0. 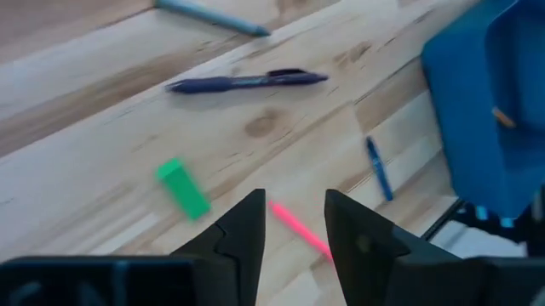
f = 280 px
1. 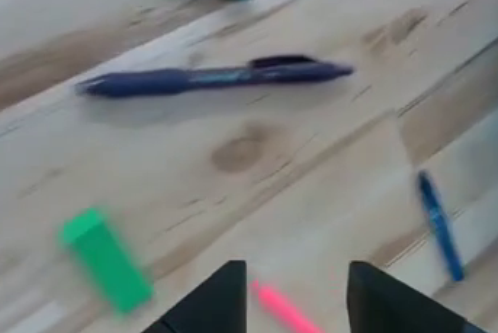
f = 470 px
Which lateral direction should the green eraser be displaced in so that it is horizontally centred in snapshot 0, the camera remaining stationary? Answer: Right.
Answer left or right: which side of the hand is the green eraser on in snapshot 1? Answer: Left.
